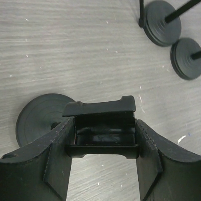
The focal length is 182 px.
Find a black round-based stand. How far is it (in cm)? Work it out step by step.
Position in the image: (38, 118)
Opposite edges: (16, 134), (66, 96)
Span in the image = √((66 - 16)² + (134 - 96)²) = 63 px
Real span ≈ 9.9 cm
Distance = focal length × real span / span in the image = 182 × 9.9 / 63 = 28.6 cm
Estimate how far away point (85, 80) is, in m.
0.34
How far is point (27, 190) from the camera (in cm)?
6.0
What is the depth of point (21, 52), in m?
0.29
